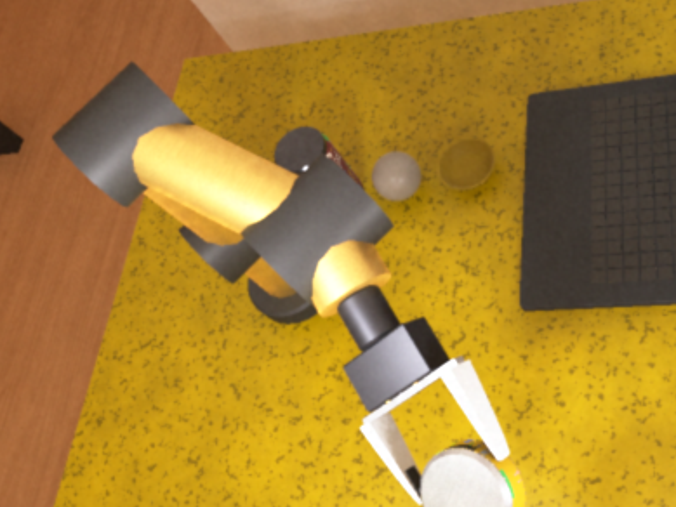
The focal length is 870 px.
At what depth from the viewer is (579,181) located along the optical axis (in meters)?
1.07

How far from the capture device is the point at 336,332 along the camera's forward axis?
3.741 ft

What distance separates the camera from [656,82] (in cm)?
109.1

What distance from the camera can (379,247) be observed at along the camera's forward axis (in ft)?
3.84

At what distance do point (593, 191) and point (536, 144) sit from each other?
0.359ft

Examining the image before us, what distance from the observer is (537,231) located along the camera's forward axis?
3.505 feet

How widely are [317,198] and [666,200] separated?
0.49 metres

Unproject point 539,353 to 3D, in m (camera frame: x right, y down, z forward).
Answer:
(0.239, 0.118, 1.011)

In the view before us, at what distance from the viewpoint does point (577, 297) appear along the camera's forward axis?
1008 mm

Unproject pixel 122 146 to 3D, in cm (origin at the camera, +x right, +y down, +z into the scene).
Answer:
(-19.3, -9.6, 79.3)

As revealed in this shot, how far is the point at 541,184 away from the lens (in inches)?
43.13

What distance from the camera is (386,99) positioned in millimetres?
1281

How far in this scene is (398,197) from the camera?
115.4 cm

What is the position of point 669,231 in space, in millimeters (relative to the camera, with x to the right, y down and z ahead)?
(391, -26, 995)
